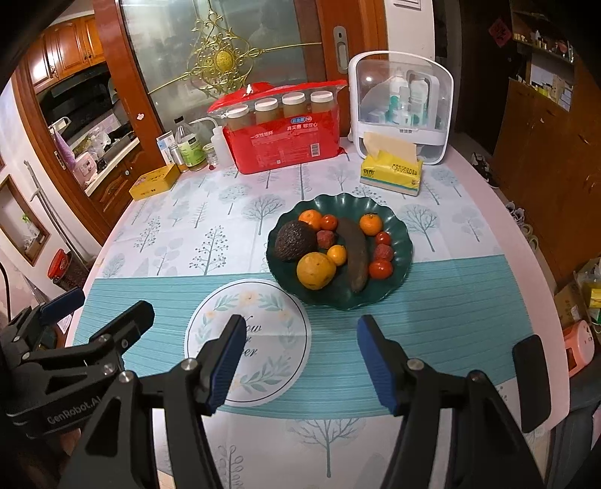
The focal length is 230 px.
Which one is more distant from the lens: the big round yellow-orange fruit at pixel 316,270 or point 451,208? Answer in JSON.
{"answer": "point 451,208"}
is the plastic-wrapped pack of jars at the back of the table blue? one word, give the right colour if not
Red
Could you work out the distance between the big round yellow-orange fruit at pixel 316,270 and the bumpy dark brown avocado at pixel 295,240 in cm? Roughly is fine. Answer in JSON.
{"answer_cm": 6}
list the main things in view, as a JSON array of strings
["table", "tablecloth", "green scalloped dish", "assorted fruit", "red pack of jars", "clear-fronted white case", "yellow tissue pack", "bottles", "black phone-like slab", "black robot grippers", "glass-paned door", "wooden cabinets"]
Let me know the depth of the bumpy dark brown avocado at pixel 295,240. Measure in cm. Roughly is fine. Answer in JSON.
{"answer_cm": 35}
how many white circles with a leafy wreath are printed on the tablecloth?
There is one white wreath circle on the tablecloth.
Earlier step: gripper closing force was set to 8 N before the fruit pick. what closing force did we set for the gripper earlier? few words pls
8 N
